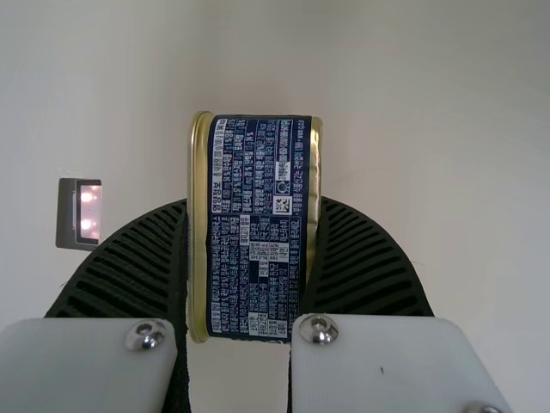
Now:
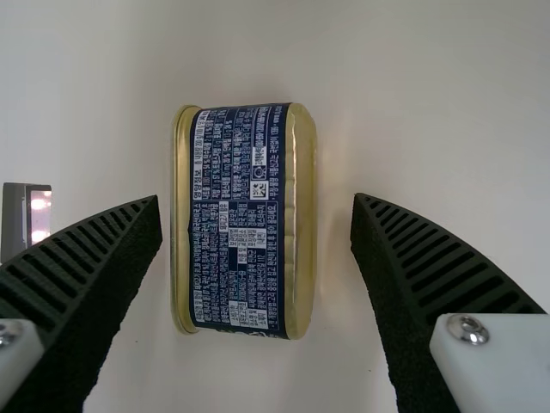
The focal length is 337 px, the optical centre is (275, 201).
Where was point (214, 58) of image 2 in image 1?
[242, 75]
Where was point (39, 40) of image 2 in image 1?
[97, 60]
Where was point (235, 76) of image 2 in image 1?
[260, 89]
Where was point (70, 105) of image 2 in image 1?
[121, 113]
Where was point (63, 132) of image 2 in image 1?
[115, 134]
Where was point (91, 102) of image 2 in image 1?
[139, 110]
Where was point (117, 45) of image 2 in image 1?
[162, 64]
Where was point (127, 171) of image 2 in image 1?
[169, 167]
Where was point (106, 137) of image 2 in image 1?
[152, 139]
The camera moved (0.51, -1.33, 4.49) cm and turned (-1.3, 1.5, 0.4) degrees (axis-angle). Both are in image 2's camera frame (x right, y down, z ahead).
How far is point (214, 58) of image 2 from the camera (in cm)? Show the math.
In image 1: (242, 75)
Lens distortion: small
Corrected for the turn = (242, 75) rotated by (1.3, -1.5, -0.4) degrees = (232, 66)
Disparity in x = 232 - 214 = 18 px
Pixels from centre = 232 - 275 = -43 px
Depth = (focal length × move right - pixels from centre × move ahead) / disparity = (337 × 0.51 - (-43) × 4.49) / 18 = (171.87 - (-193.07)) / 18 = 364.94 / 18 = 20.3 cm
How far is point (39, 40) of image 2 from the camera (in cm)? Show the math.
In image 1: (97, 60)
Lens distortion: small
Corrected for the turn = (97, 60) rotated by (1.3, -1.5, -0.4) degrees = (83, 50)
Disparity in x = 83 - 39 = 44 px
Pixels from centre = 83 - 275 = -192 px
Depth = (focal length × move right - pixels from centre × move ahead) / disparity = (337 × 0.51 - (-192) × 4.49) / 44 = (171.87 - (-862.08)) / 44 = 1033.95 / 44 = 23.5 cm
